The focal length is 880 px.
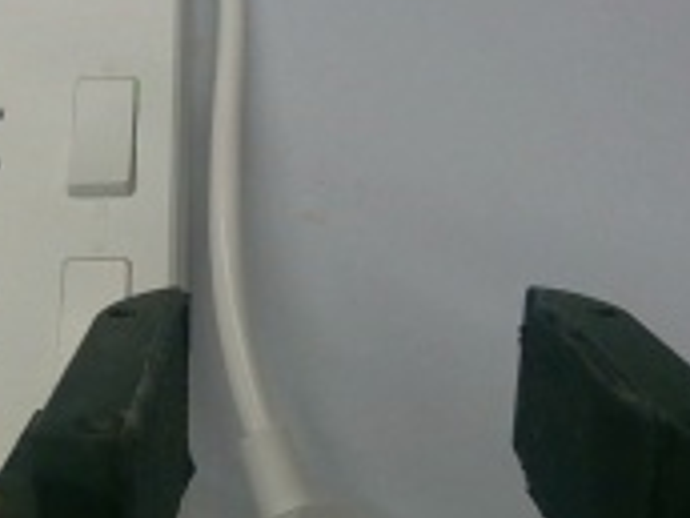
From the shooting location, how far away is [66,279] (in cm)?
17.6

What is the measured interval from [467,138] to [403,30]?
0.04 metres

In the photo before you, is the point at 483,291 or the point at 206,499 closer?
the point at 206,499

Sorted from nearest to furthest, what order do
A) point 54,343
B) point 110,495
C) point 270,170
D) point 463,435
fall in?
point 110,495 < point 54,343 < point 463,435 < point 270,170

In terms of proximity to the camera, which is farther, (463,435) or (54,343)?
(463,435)

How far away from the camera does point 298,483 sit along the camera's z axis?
6.46 inches

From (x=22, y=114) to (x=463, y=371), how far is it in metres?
0.12

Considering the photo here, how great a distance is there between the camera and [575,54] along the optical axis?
0.24 m

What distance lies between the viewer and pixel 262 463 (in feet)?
0.55

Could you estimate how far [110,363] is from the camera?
3.30 inches

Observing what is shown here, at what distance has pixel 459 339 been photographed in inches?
8.03

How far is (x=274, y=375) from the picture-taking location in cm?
19.7

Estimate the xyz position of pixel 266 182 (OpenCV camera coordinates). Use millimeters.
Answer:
(-20, -19, 215)

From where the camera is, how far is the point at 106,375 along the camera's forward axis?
81 mm

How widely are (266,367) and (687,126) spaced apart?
0.12 meters

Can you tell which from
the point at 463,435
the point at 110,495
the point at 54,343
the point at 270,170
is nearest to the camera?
the point at 110,495

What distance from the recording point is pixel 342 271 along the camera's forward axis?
0.21 m

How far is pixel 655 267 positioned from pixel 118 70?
0.13 m

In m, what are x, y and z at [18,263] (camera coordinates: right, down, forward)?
(-0.068, 0.001, 0.177)

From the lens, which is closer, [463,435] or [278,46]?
[463,435]

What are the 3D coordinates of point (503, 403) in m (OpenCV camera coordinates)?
(0.035, 0.033, 0.199)

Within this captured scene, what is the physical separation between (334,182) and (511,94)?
5.2cm

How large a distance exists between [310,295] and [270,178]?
0.03 m
